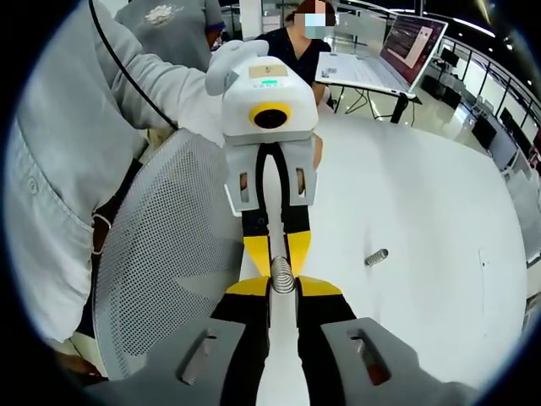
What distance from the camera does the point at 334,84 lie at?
346 mm

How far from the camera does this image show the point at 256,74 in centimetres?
9.2

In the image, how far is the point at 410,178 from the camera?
34.1 cm

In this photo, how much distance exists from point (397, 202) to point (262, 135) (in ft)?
1.038

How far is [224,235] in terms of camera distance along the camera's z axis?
0.282m

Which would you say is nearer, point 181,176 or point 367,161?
point 181,176

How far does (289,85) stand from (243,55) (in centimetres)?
4.6

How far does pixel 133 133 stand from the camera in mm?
165

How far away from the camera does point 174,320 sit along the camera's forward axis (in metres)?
0.169

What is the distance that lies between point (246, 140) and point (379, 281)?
0.906ft

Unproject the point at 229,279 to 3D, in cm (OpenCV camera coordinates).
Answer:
(-8.2, 13.6, 28.0)

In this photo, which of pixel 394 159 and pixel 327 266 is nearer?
pixel 327 266

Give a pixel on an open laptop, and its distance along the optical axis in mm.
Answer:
(385,63), 396 mm

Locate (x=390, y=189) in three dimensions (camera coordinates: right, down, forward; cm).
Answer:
(24.2, -2.3, 32.7)

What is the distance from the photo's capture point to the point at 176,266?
202mm

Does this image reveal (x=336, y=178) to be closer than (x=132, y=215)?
No

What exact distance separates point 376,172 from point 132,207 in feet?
1.450

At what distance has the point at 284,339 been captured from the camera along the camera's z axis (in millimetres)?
199
